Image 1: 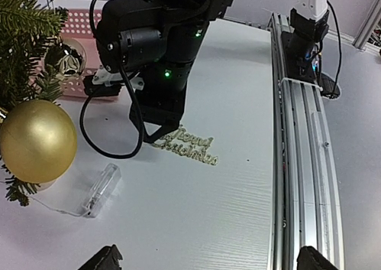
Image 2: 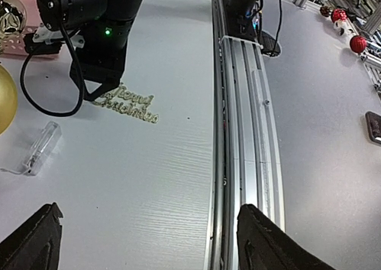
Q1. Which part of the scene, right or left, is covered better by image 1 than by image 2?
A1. left

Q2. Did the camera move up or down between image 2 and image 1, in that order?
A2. up

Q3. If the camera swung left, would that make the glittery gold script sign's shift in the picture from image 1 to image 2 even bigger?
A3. no

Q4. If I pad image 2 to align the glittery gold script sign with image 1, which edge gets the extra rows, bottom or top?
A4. top

